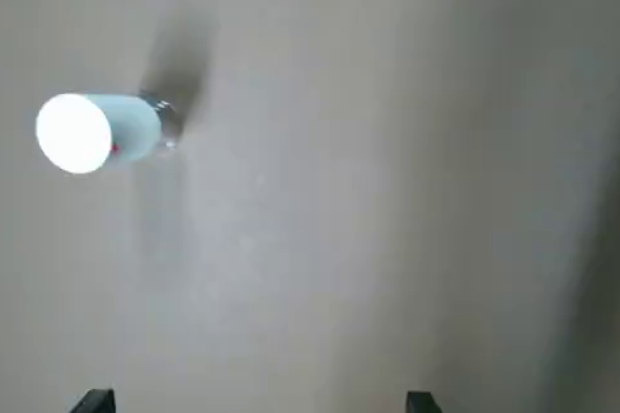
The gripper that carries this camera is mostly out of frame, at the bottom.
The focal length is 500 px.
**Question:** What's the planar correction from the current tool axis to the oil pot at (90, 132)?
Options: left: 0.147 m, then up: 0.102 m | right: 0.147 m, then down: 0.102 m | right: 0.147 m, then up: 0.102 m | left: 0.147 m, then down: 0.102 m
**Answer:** left: 0.147 m, then up: 0.102 m

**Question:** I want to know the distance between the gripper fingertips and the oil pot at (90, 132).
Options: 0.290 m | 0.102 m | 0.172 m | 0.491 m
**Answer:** 0.290 m

